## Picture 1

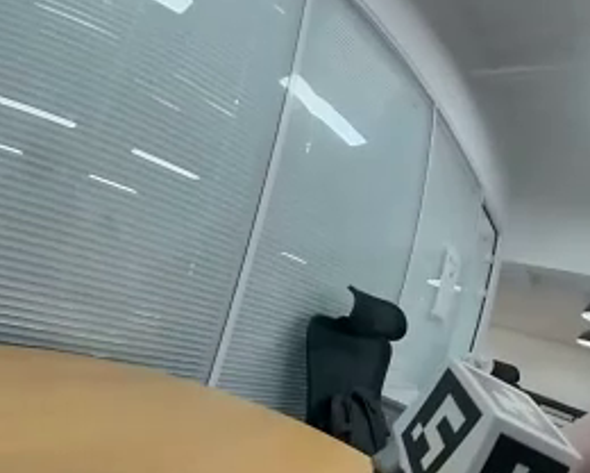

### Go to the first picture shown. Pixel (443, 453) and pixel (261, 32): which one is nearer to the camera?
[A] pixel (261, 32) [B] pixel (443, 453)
[B] pixel (443, 453)

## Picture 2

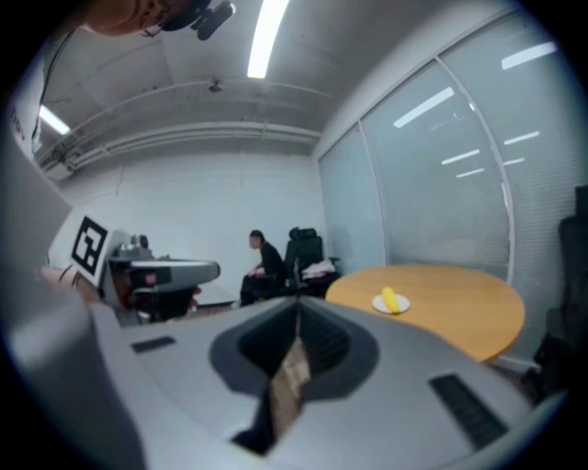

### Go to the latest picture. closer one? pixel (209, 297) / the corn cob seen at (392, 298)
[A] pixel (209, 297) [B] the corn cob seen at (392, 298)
[B] the corn cob seen at (392, 298)

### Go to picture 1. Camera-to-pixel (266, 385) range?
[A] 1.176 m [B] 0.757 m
[A] 1.176 m

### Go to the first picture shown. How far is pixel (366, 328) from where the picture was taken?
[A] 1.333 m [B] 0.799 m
[A] 1.333 m

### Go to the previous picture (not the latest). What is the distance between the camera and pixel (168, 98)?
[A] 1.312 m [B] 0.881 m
[B] 0.881 m

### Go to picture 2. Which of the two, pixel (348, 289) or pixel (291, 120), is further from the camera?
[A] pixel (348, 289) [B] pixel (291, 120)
[B] pixel (291, 120)

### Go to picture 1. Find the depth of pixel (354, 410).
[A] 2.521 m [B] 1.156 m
[B] 1.156 m

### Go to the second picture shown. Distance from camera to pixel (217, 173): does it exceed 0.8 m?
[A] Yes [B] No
[A] Yes

